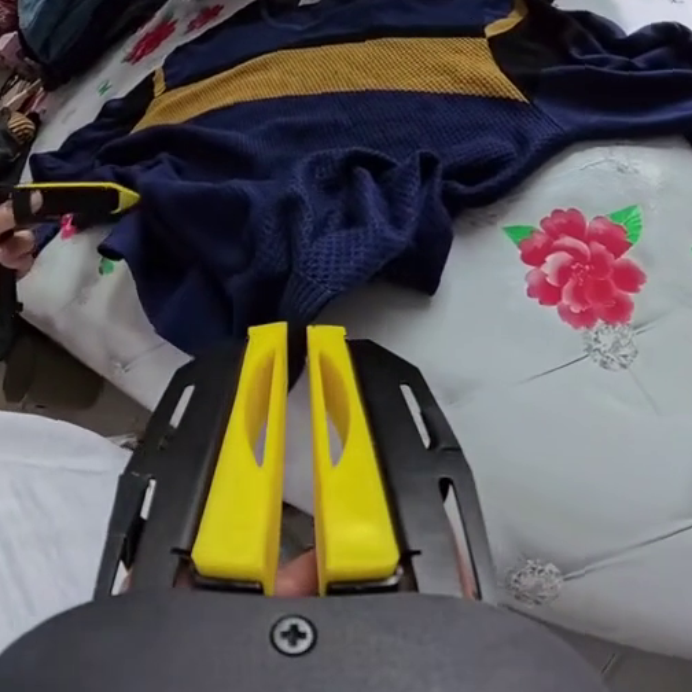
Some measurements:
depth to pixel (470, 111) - 0.237 m.
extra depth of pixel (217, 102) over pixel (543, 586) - 0.173 m.
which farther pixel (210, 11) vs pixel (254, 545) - Pixel (210, 11).
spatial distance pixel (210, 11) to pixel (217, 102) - 0.316 m.
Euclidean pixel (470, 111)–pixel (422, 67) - 0.065 m.
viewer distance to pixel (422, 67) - 0.259 m.
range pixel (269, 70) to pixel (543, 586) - 0.462 m.
